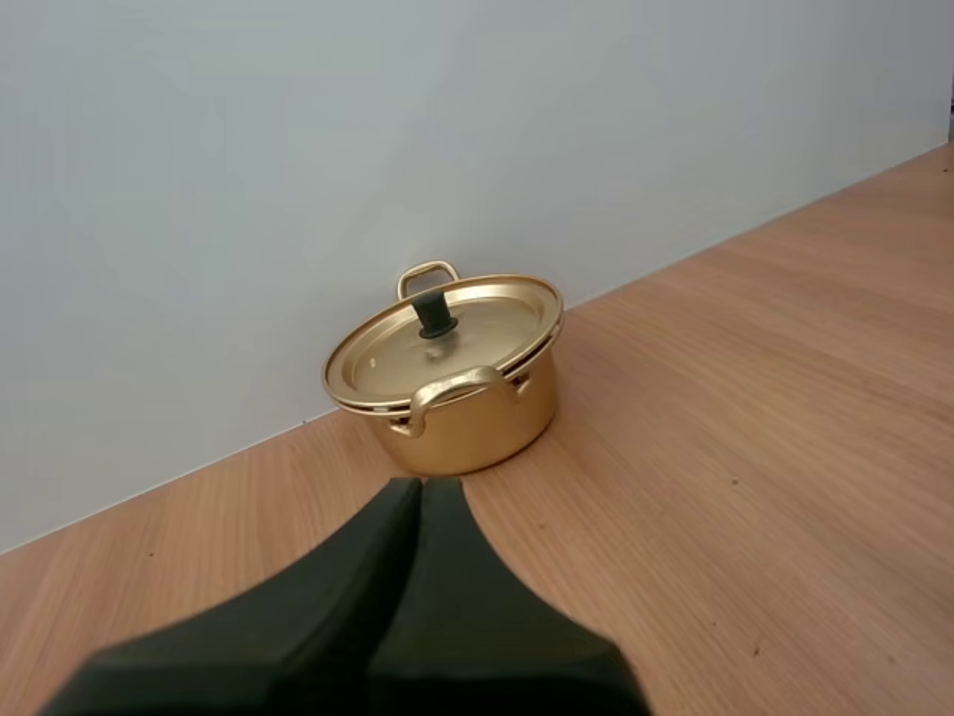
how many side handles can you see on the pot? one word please two
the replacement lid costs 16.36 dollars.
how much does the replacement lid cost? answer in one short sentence the replacement lid costs 16.36 dollars.
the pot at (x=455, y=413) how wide 16.3 centimetres
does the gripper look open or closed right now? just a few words it looks closed
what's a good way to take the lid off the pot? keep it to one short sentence grip the black knob on top and lift the lid straight off.
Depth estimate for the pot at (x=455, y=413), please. 33.2 centimetres
